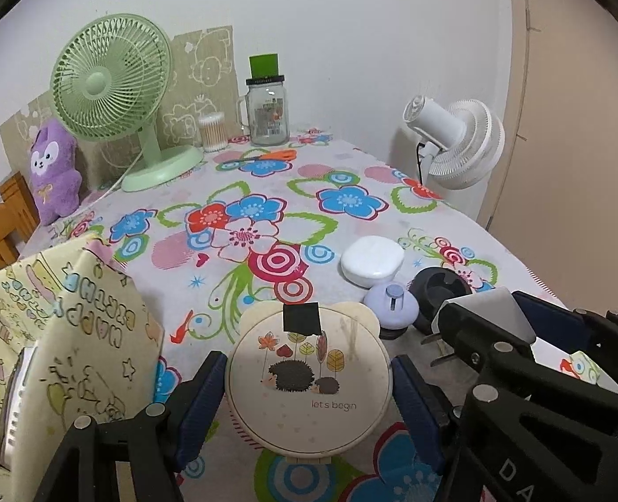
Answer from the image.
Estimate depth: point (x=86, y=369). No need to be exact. Roughly 0.08 m.
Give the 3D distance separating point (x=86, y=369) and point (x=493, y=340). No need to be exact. Roughly 0.17 m.
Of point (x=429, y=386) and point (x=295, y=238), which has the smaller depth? Point (x=429, y=386).
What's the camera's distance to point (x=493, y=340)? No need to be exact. Roughly 0.08 m.
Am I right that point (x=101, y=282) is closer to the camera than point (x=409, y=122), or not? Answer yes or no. Yes.
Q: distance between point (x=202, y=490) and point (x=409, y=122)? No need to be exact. Roughly 0.77 m.
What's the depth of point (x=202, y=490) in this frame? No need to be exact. Roughly 0.10 m.
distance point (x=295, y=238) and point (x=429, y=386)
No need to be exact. Roughly 0.20 m.
